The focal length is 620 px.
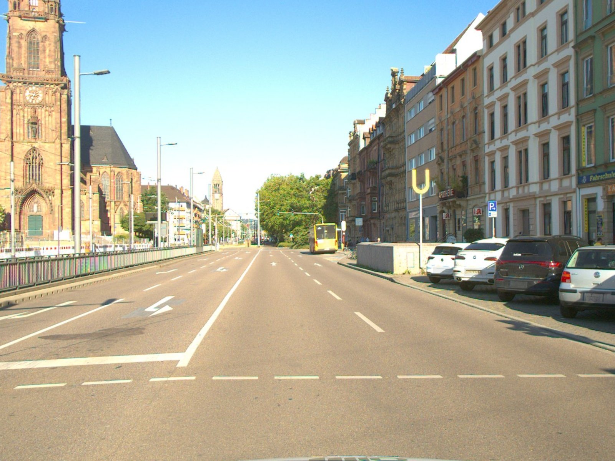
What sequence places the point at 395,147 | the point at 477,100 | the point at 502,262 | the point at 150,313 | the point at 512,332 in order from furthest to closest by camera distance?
the point at 395,147 > the point at 477,100 > the point at 502,262 > the point at 150,313 > the point at 512,332

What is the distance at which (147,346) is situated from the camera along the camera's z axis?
9206 millimetres

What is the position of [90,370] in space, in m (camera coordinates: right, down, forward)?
(-2.65, 1.63, 7.66)

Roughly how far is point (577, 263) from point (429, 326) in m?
3.41

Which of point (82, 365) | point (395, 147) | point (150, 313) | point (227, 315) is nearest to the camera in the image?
point (82, 365)

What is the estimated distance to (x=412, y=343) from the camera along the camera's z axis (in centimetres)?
921

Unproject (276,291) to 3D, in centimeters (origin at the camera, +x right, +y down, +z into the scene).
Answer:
(-93, 176, 1880)

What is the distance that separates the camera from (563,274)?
12.0 m

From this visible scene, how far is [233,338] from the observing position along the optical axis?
971cm

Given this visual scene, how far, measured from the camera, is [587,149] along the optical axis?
32632 mm

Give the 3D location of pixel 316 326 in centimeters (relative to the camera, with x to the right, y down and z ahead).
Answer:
(17, 163, 1109)

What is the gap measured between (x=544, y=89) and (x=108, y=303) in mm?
30782

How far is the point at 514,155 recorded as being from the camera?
41.3 m

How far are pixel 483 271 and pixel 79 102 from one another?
1813 cm

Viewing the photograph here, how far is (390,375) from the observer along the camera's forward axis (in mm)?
7050

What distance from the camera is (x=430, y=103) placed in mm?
62468

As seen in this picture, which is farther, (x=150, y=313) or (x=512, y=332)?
(x=150, y=313)

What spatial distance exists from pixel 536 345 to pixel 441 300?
7.09 metres

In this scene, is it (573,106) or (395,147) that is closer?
(573,106)

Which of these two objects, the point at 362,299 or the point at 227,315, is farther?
the point at 362,299

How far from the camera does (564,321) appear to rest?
38.6 ft

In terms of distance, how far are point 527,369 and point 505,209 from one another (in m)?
38.3

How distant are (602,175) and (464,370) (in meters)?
26.8
